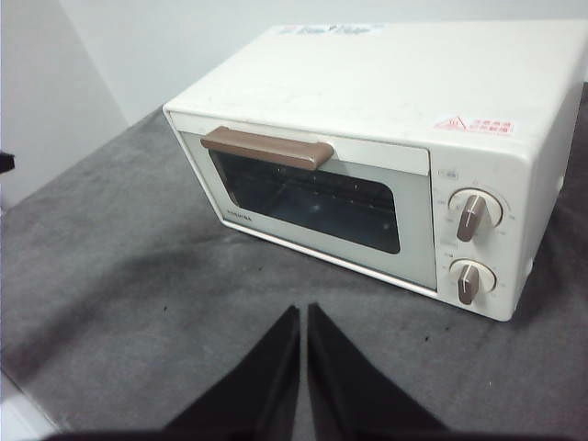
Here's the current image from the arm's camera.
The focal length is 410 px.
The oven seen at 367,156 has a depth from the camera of 32.4cm.
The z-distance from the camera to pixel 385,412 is 7.0cm.
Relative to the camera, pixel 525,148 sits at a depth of 25.4cm.
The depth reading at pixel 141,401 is 42.1cm.
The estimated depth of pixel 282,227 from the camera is 49.7cm.
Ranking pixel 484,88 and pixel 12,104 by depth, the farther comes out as pixel 12,104.
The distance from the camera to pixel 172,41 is 114.9cm.
